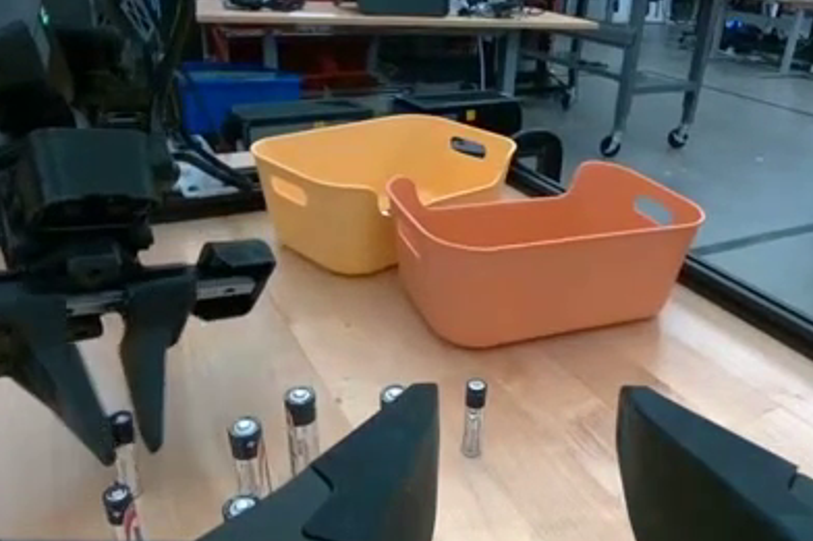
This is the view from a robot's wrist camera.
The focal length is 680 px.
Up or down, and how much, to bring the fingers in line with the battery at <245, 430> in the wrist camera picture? 9.9 cm down.
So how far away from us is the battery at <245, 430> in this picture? ~28.4 cm.
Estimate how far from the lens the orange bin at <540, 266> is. ~41.9 cm.
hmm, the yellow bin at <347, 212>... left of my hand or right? Left.
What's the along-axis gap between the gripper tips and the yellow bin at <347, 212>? ~37.3 cm.
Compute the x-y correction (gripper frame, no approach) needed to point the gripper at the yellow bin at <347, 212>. 9.8 cm to the left; 6.1 cm down.
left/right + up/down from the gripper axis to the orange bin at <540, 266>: 3.2 cm to the right; 7.8 cm down.
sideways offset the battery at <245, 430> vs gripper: 10.5 cm to the left.
